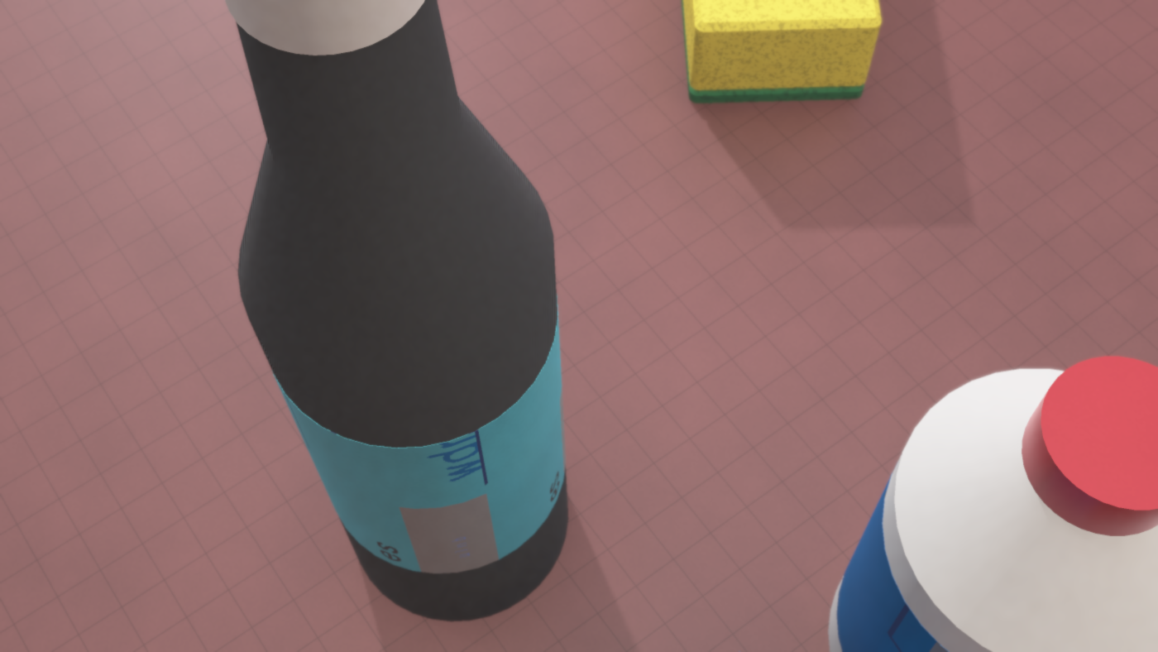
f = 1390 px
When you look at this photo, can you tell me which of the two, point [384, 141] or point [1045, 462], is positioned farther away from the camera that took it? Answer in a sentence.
Point [1045, 462] is deeper.

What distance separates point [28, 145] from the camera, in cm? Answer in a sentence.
It's roughly 44.8 cm from the lens.

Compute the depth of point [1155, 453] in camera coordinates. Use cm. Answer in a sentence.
Its depth is about 24.6 cm.

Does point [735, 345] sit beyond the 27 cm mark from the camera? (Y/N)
Y.

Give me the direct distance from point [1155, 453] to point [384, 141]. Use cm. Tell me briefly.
About 14.5 cm.

